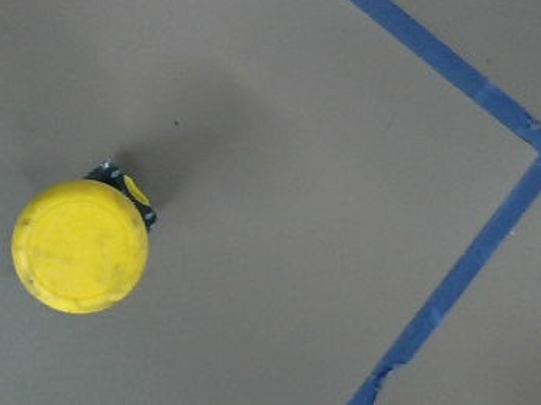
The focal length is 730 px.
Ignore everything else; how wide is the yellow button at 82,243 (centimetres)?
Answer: 3.8cm
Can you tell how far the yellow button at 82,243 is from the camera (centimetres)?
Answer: 20.7cm
